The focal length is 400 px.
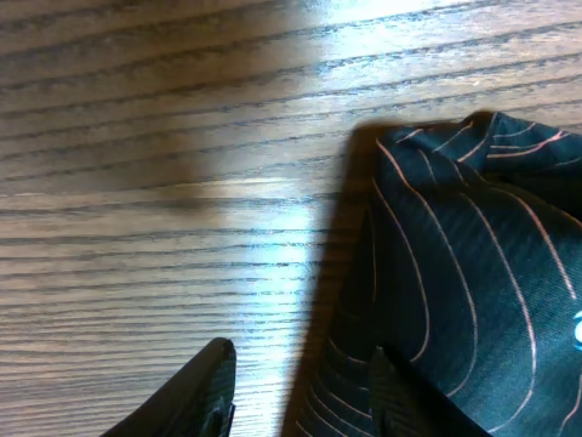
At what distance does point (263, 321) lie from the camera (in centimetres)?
13.5

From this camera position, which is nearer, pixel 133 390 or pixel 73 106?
pixel 73 106

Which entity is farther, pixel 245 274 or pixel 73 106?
pixel 245 274

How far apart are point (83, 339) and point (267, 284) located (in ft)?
0.211

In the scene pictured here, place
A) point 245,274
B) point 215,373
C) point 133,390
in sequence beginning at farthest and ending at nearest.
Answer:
point 133,390 > point 245,274 > point 215,373

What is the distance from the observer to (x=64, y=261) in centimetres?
11.7

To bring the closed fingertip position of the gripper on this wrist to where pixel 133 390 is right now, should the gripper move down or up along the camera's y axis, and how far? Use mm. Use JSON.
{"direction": "down", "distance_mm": 29}

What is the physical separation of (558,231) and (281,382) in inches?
4.36

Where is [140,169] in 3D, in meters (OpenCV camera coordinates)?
(-0.040, -0.013, 0.105)

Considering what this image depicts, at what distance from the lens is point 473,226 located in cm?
8.6

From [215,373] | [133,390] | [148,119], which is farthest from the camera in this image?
[133,390]

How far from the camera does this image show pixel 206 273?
0.123 m

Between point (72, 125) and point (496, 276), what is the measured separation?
0.106m

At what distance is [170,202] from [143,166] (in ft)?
0.039

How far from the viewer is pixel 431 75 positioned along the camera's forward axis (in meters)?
0.098

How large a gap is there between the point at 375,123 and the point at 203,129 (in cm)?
4.5

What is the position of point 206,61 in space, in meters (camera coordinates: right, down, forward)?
(-0.020, -0.037, 0.093)

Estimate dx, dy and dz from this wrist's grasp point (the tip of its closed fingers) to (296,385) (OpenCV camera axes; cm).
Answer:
(-0.1, 3.1, 5.8)

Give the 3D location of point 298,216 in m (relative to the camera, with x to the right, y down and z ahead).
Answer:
(0.002, -0.001, 0.116)

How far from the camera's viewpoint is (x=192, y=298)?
0.127 metres

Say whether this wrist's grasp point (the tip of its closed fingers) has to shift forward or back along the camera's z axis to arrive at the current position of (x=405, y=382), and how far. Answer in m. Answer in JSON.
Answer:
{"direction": "back", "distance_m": 0.026}

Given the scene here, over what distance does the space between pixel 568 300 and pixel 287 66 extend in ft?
0.268

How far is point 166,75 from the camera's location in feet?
0.309

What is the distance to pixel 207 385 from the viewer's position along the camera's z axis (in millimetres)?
72

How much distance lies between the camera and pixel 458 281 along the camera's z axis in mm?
87

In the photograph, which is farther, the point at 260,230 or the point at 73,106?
the point at 260,230

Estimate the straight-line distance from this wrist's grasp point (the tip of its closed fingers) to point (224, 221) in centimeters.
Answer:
4.4
